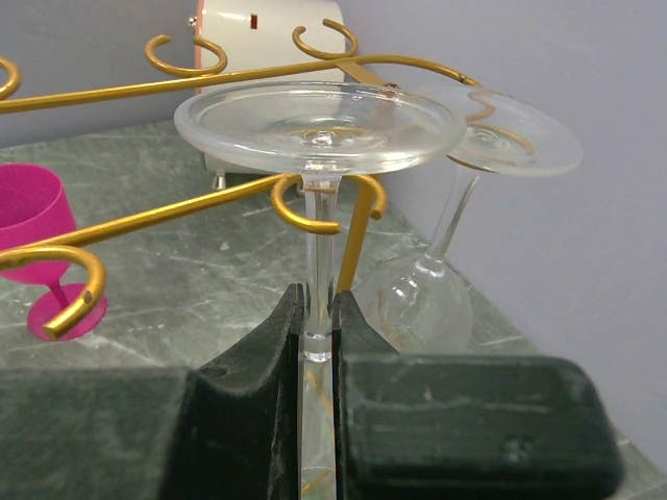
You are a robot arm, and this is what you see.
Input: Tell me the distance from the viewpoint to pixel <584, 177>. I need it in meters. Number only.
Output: 0.399
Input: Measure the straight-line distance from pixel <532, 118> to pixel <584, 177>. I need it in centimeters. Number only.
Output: 29.1
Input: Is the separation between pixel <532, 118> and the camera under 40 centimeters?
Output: Yes.
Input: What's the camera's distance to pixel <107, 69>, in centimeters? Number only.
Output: 64.5
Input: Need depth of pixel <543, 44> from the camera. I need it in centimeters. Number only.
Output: 38.7
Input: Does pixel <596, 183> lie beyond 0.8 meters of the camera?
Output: No.
